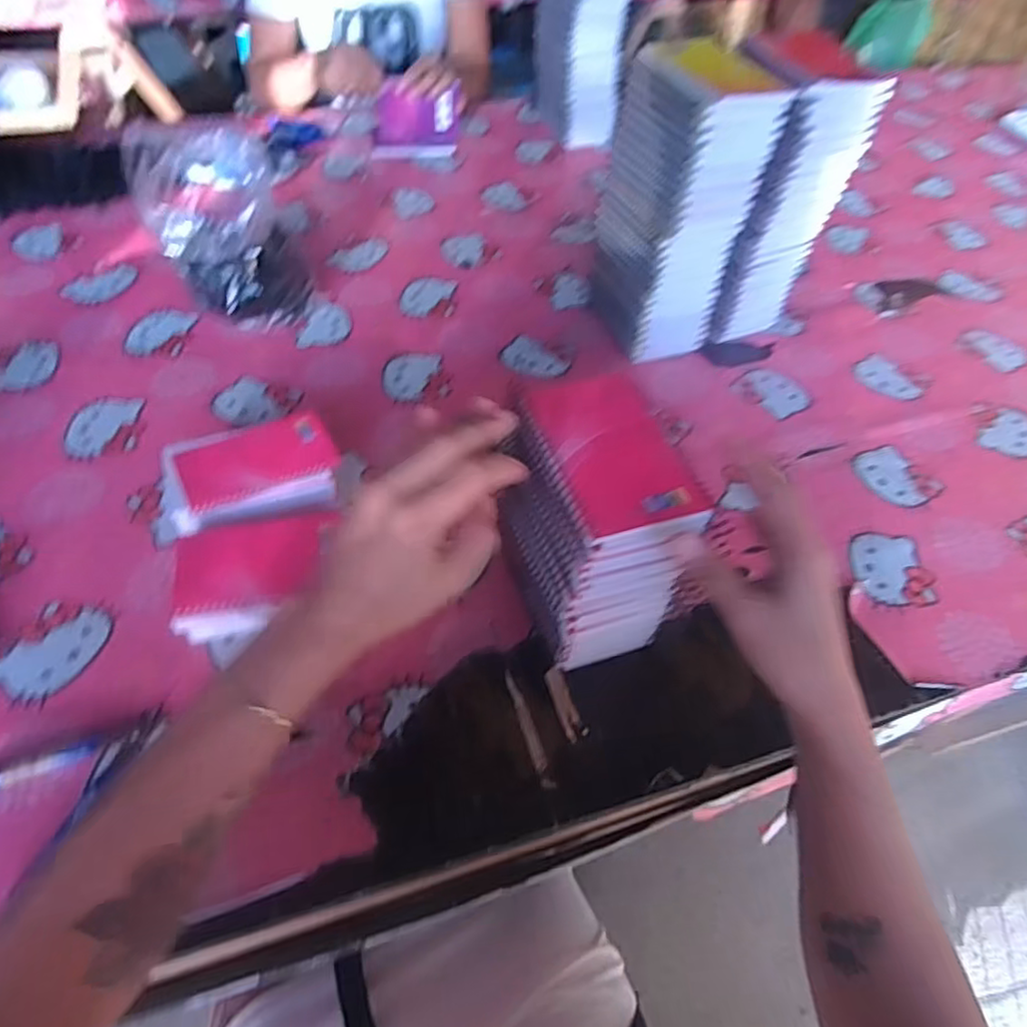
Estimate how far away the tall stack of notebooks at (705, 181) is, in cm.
70.8
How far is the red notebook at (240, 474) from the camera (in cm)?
56.7
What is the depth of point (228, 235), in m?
0.65
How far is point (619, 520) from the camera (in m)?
0.44
